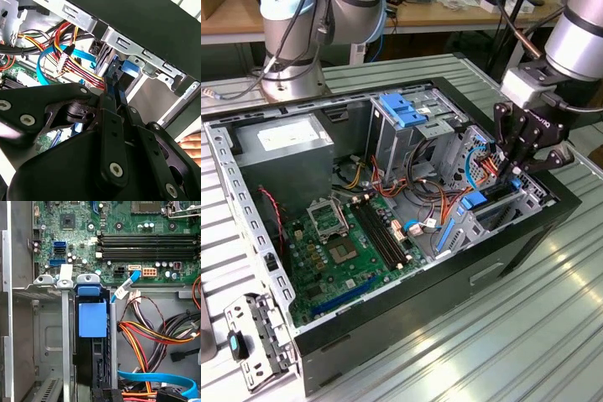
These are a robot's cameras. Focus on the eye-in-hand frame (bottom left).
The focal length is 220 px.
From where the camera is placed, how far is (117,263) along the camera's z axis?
0.31m

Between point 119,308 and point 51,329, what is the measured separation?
0.10 meters

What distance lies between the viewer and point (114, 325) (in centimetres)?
18.1

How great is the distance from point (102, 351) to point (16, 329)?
0.381 feet

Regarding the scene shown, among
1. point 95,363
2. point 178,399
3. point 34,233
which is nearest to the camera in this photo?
point 178,399

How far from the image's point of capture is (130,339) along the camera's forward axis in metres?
0.26

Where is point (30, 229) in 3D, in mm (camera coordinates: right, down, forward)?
(-97, -99, 306)

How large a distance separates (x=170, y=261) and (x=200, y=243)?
0.148 feet

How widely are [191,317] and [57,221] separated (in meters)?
0.22

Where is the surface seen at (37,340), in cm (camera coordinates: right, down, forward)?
(-9.2, 5.8, 31.9)

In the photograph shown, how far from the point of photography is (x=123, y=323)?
0.913 ft

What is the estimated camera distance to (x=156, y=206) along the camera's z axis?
0.32 meters

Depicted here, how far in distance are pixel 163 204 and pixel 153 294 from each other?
12.9 centimetres

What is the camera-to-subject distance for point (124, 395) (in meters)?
0.24

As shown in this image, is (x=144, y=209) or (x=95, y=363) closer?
(x=95, y=363)

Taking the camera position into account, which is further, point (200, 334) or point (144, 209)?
point (144, 209)

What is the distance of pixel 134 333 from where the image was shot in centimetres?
32.3

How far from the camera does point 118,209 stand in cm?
32.0

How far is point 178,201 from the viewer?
1.036ft

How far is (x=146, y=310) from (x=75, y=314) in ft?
0.57

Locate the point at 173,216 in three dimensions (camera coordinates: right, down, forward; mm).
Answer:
(102, -118, 318)

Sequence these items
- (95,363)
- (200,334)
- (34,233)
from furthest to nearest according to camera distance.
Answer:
(34,233)
(200,334)
(95,363)

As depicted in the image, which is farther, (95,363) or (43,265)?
(43,265)
